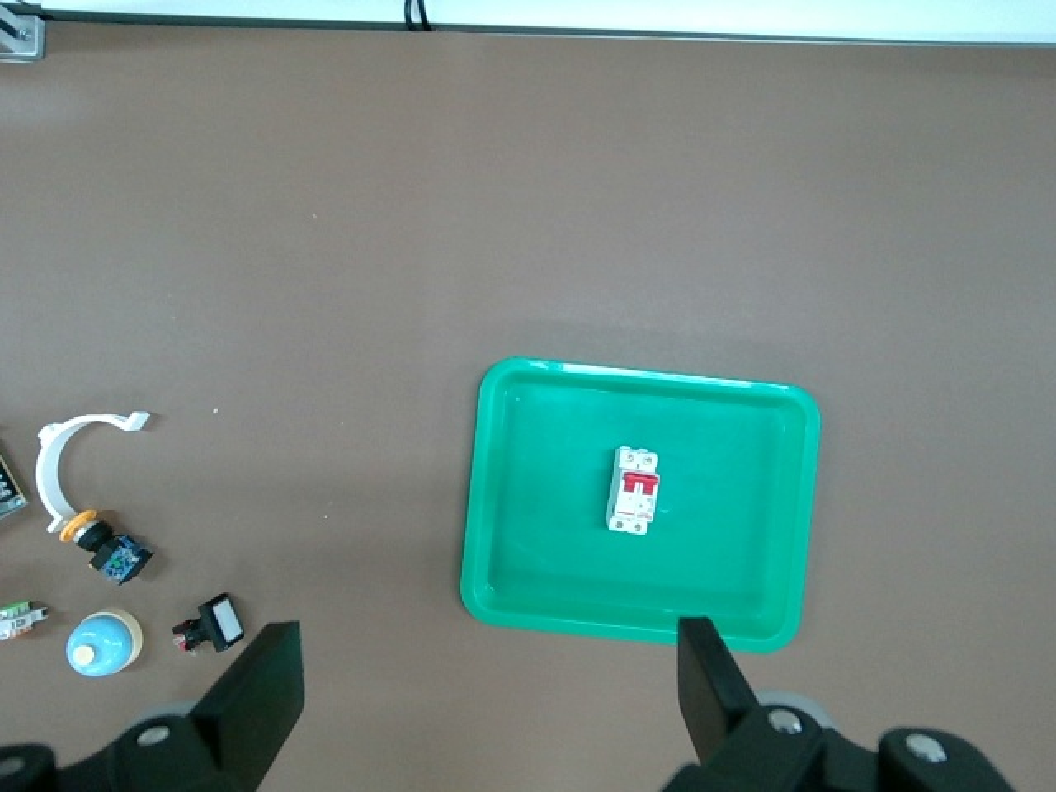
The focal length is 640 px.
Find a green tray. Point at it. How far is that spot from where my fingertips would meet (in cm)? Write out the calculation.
Where the fingertips would meet: at (489, 631), depth ≈ 16.4 cm
Green tray: at (720, 553), depth ≈ 64.7 cm
Ahead = object depth − fingertip depth = 64.7 − 16.4 = 48.3 cm
Right of the fingertips ≈ 20.2 cm
Down from the fingertips ≈ 9.8 cm
Total distance = √(ahead² + right² + down²) = √(48.3² + 20.2² + 9.8²) = 53.3 cm
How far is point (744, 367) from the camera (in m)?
0.644
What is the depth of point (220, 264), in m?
0.657
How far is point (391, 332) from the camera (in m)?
0.653
